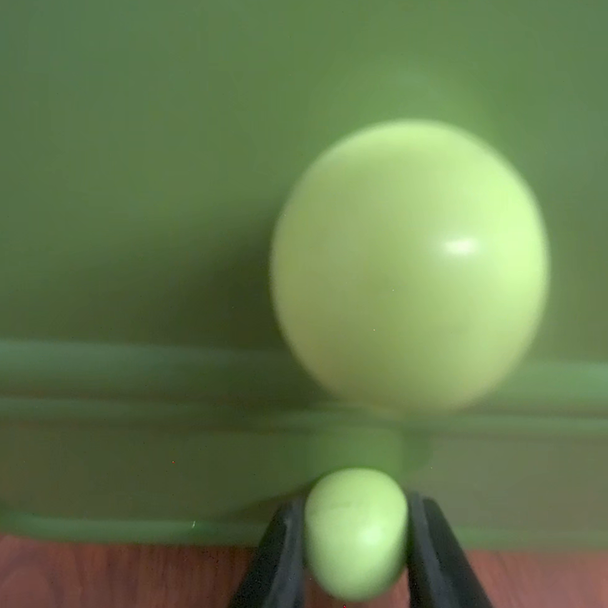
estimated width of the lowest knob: 2 cm
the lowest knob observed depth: 8 cm
